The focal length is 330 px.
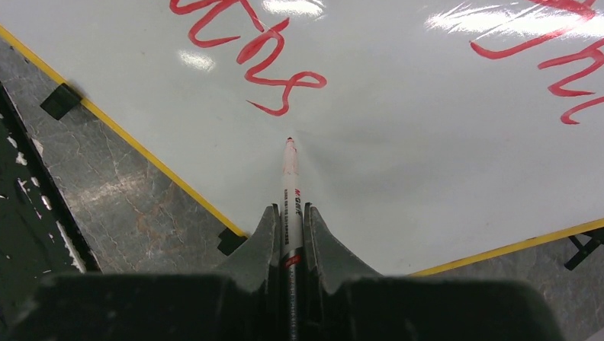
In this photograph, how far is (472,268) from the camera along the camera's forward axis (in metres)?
0.397

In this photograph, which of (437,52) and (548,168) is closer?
(437,52)

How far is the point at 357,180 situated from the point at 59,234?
22.0 cm

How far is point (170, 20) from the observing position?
16.5 centimetres

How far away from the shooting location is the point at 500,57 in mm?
149

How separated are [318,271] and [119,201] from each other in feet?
0.736

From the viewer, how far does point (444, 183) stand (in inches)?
7.70

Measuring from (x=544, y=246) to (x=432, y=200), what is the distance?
1.125ft

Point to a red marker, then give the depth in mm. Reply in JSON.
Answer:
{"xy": [290, 182], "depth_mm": 154}

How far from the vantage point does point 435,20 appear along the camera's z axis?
0.145 m

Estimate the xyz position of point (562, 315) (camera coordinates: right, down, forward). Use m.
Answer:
(0.385, 0.215, 0.483)

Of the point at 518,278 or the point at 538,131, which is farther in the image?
the point at 518,278

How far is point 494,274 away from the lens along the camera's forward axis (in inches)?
16.23

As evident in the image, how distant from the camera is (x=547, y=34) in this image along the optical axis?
0.141 meters

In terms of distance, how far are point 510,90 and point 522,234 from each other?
10.2 centimetres

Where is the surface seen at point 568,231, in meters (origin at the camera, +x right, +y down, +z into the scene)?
(0.164, 0.038, 0.201)

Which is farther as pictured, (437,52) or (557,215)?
(557,215)

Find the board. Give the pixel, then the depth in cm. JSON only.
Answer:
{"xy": [435, 182], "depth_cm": 19.7}

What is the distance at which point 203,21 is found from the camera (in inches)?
6.42
